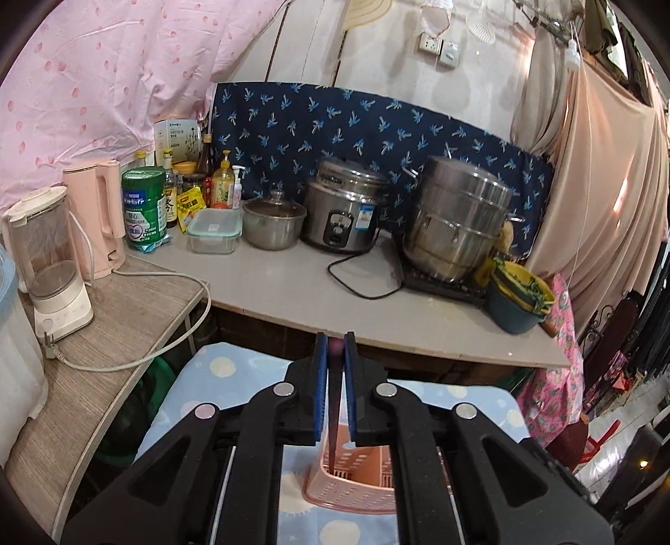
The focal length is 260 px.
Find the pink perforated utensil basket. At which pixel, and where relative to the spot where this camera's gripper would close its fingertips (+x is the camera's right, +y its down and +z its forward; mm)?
(356, 486), offset (19, 157, 39)

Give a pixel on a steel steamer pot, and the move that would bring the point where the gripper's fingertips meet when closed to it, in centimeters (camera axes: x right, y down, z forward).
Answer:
(457, 222), offset (30.7, -15.8, 46.0)

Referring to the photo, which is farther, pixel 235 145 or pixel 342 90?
pixel 235 145

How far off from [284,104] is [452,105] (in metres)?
0.681

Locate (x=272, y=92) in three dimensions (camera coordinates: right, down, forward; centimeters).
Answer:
(-23.7, -67.3, 77.6)

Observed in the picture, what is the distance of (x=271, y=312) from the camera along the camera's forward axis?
49.7cm

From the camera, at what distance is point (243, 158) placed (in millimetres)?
945

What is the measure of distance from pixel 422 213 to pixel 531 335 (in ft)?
1.731

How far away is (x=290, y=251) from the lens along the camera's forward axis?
28.88 inches

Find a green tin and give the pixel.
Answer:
[143,206]

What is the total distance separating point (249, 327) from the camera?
602 millimetres

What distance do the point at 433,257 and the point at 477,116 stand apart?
2.402ft

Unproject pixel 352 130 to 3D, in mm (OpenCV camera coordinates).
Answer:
(61, -510, 828)

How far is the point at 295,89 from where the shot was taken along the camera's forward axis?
76.5cm

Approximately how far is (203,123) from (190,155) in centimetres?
17.5

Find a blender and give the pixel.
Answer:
(50, 268)

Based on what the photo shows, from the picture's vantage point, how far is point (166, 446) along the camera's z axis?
47 millimetres

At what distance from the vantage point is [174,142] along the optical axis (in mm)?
691

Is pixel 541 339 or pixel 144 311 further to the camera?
pixel 541 339

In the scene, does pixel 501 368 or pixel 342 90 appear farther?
pixel 342 90

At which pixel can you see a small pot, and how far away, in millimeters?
[272, 220], 660 millimeters

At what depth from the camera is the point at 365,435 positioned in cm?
6.5

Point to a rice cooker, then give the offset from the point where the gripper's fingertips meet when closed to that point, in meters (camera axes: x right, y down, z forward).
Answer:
(344, 210), offset (0.024, -0.203, 0.562)
